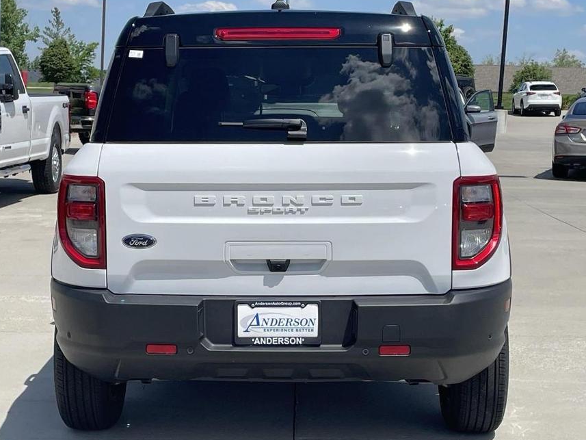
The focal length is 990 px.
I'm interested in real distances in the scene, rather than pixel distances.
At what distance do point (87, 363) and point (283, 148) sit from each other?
1.22 m

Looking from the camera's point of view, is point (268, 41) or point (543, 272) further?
point (543, 272)

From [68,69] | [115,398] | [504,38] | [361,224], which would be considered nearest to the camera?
[361,224]

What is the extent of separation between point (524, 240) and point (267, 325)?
7.42 meters

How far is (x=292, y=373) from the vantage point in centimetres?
409

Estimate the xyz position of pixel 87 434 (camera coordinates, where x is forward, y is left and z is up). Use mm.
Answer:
(4737, 983, -1025)

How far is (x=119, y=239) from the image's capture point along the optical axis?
13.2 ft

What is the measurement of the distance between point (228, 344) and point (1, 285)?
4627 mm

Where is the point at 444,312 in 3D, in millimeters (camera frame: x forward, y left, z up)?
(3993, -608, -372)

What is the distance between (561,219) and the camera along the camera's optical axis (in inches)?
506

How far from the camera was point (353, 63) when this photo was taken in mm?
4235

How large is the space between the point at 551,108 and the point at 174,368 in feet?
146

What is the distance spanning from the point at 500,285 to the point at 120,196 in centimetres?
162

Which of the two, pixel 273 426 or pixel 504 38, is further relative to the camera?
pixel 504 38

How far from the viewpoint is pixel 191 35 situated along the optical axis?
4.26 meters

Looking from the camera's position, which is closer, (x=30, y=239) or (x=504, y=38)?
(x=30, y=239)

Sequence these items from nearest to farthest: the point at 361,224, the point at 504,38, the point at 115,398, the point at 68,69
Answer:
the point at 361,224 → the point at 115,398 → the point at 504,38 → the point at 68,69

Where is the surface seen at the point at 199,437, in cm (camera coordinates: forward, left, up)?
(473, 45, -104)

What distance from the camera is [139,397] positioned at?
17.5 feet

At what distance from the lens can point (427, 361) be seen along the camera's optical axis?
406cm

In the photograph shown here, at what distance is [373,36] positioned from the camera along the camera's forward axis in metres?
4.22

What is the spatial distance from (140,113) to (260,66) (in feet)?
1.82

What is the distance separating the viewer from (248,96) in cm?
420
